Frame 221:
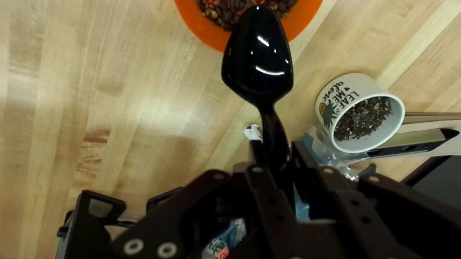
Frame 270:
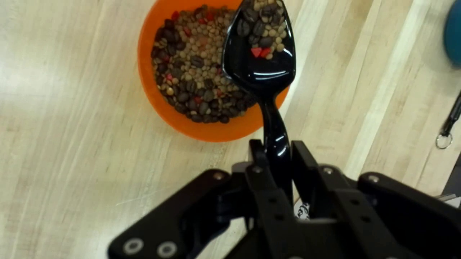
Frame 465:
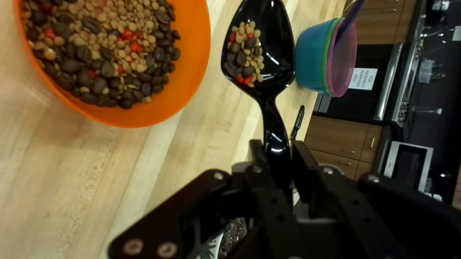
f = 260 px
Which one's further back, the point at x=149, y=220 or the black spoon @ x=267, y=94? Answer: the black spoon @ x=267, y=94
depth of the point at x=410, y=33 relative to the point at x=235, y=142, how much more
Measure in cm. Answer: 185.5 centimeters
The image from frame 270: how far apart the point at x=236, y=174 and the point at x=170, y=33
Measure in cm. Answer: 13.1 centimeters
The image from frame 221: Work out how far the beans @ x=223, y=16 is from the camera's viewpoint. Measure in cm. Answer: 22.6 centimeters
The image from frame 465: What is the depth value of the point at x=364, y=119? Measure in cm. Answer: 218.3 centimeters
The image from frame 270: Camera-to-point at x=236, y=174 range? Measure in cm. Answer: 13.0 centimeters
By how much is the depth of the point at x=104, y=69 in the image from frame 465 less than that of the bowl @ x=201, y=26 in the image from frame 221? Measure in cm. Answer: 5.4 centimeters
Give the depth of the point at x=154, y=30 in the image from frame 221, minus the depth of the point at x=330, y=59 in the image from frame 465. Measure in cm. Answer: -12.4 centimeters
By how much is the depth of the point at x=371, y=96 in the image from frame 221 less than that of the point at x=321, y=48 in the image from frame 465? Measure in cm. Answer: 11.4 centimeters
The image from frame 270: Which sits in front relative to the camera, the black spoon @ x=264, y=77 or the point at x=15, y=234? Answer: the black spoon @ x=264, y=77
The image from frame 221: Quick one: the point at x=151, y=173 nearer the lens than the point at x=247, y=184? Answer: no
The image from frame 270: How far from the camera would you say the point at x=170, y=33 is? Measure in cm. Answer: 20.3 centimeters
